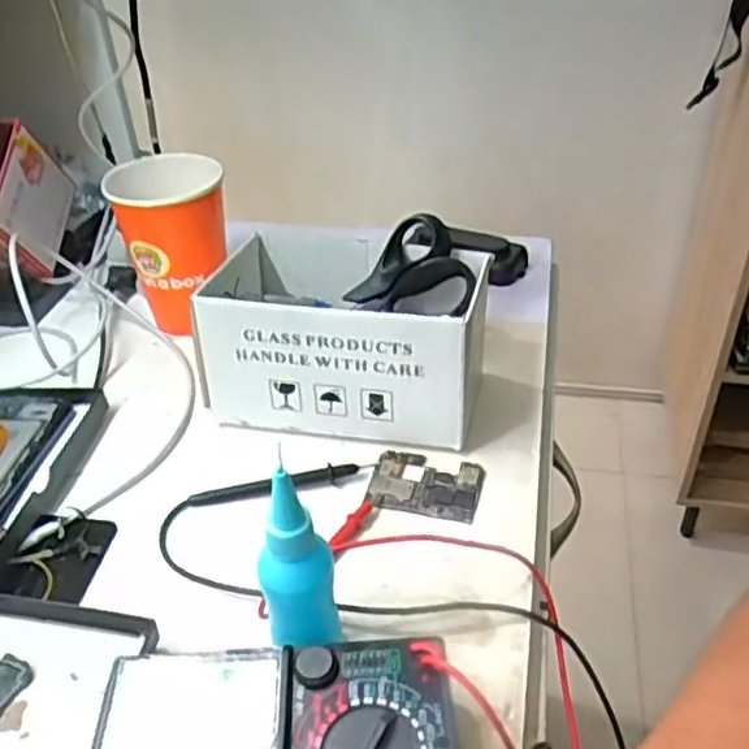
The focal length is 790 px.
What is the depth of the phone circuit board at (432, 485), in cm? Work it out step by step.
Endpoints: (371, 475), (480, 495)
True size ≈ 6.9 cm
Size in the image = √((480 - 371)² + (495 - 475)²) = 111 px
Distance = focal length × true size / size in the image = 790 × 6.9 / 111 = 49.1 cm
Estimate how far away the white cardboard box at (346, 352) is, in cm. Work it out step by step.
Endpoints: (193, 337), (483, 337)
True size ≈ 19.7 cm
Size in the image = 483 - 193 = 290 px
Distance = focal length × true size / size in the image = 790 × 19.7 / 290 = 53.7 cm
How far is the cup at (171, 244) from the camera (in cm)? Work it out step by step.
Endpoints: (121, 163), (191, 334)
True size ≈ 14.3 cm
Size in the image = √((191 - 121)² + (334 - 163)²) = 185 px
Distance = focal length × true size / size in the image = 790 × 14.3 / 185 = 61.1 cm
